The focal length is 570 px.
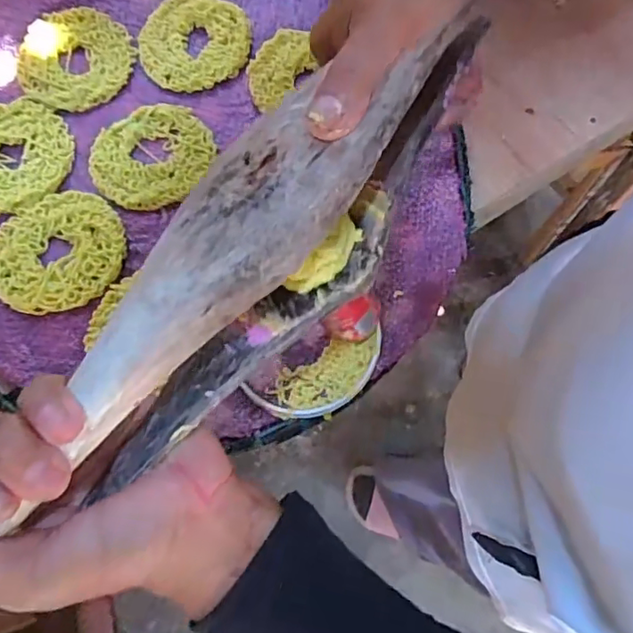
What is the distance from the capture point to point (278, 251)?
21.1 centimetres

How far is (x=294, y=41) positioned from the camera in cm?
38.8

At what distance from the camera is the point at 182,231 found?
0.727 ft

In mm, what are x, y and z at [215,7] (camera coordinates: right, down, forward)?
(-72, -220, 392)

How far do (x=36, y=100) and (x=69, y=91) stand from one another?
23mm

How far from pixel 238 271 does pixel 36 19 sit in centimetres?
31.6

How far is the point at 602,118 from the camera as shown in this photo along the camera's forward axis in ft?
1.255

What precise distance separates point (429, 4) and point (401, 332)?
0.172m

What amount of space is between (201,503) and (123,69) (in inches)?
11.98

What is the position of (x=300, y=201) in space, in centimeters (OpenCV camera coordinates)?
(-0.6, -4.3, 21.0)

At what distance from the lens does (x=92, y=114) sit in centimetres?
38.3

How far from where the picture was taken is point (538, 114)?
38.6cm

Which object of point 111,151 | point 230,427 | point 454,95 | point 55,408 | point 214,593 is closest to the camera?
point 55,408

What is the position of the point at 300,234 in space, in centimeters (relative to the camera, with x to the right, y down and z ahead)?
(-0.6, -3.1, 21.2)

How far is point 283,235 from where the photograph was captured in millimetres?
210

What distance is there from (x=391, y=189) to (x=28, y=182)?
0.807 ft

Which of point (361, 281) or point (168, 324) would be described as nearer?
point (168, 324)

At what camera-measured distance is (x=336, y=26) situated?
0.249 m

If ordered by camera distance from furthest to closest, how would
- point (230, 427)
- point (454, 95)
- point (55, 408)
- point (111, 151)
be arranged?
point (111, 151) → point (230, 427) → point (454, 95) → point (55, 408)

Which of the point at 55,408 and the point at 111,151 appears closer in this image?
the point at 55,408

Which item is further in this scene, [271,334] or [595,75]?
[595,75]

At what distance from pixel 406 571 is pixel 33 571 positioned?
1066 mm

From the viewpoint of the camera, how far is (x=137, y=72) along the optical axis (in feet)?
1.285
